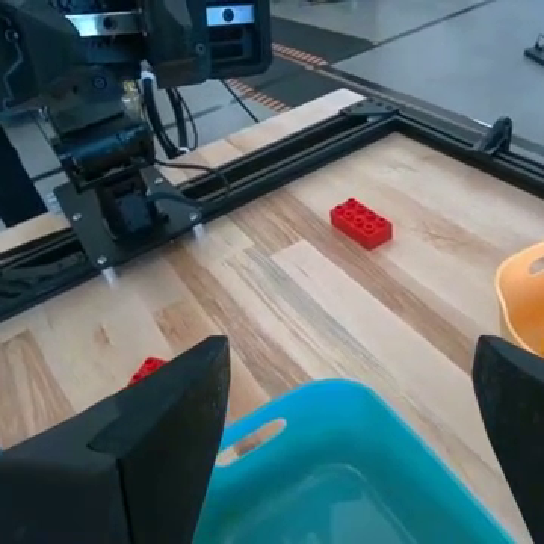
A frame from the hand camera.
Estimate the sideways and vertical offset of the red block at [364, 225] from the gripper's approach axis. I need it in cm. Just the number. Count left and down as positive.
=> (-4.5, +7.2)
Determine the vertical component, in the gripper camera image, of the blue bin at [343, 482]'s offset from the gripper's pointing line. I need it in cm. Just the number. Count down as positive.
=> +18.4
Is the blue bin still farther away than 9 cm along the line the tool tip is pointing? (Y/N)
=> Y
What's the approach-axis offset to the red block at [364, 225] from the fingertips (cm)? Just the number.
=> 38.2
